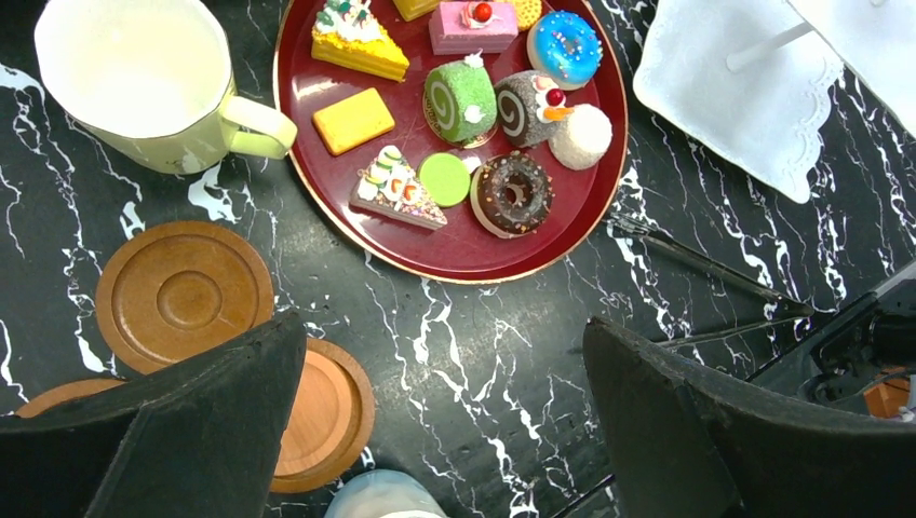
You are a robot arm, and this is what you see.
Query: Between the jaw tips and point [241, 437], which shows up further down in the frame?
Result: Point [241, 437]
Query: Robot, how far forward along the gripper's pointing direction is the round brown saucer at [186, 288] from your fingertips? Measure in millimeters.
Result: 109 mm
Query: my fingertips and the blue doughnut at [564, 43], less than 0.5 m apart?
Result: Yes
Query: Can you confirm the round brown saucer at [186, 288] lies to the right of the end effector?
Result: No
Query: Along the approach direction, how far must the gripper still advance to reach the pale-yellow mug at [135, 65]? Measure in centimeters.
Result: 13.9 cm
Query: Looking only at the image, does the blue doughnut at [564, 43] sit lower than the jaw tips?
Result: No
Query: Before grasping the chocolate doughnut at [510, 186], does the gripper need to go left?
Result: No
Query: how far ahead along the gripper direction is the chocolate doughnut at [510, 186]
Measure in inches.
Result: 8.7 in
